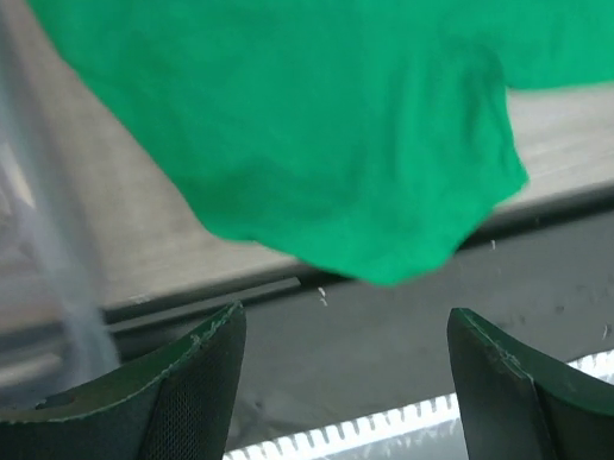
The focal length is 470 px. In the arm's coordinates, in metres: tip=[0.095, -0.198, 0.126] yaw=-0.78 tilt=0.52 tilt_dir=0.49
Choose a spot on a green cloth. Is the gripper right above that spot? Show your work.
Green cloth: pixel (320, 111)
Going straight down, the gripper lands at: (316, 217)
Error right in the picture ≈ 0.005 m
Error up in the picture ≈ 0.055 m
Picture right, in the arm's axes = (cos(yaw), sin(yaw)) = (cos(-0.78), sin(-0.78)) = (0.711, -0.703)
Picture up, in the arm's axes = (-sin(yaw), cos(yaw)) = (0.703, 0.711)
Move = error right × picture right + error up × picture up = 0.005 × (0.711, -0.703) + 0.055 × (0.703, 0.711) = (0.042, 0.036) m
Goal = tip + move = (0.095, -0.198) + (0.042, 0.036) = (0.137, -0.162) m
Length of the move = √(0.042² + 0.036²) = 0.055 m
Lined up (within 0.02 m)? 0.055 ≥ 0.02, so no
